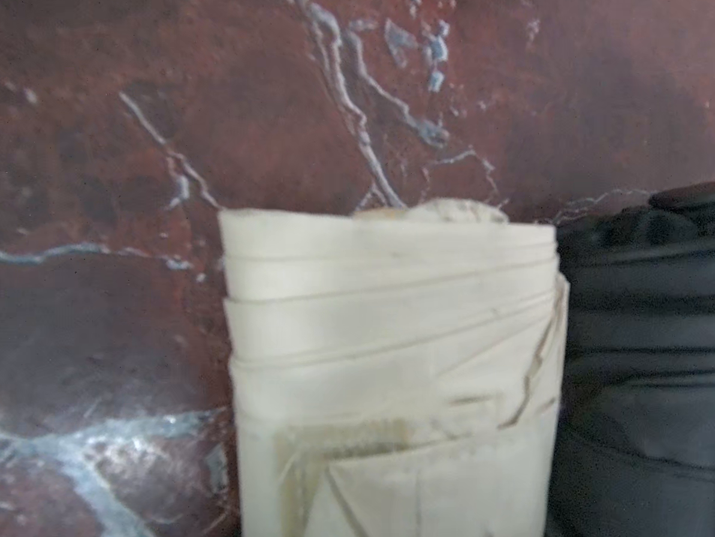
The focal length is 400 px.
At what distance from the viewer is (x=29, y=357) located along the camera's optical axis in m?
0.09

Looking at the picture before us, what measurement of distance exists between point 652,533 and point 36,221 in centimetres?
13.5

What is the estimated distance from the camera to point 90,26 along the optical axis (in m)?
0.09

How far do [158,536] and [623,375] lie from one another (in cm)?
10.6

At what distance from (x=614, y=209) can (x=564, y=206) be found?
0.02 meters

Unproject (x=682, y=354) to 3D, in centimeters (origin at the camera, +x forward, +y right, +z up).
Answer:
(6.6, 5.9, -1.4)

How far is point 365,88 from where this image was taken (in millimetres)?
95

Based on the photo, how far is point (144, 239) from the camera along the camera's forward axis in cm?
9.0

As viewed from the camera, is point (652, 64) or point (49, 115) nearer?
point (49, 115)

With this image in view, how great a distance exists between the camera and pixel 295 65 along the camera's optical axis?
0.09 m

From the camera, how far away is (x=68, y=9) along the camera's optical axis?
0.279 ft

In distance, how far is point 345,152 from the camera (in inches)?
3.74

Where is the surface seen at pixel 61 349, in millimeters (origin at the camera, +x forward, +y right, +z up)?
(89, -60, -16)

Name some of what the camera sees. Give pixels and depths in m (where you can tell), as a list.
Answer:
- cream umbrella [386,397]
- black umbrella [696,359]: 0.065 m

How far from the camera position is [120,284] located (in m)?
0.09

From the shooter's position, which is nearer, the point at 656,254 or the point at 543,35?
the point at 656,254
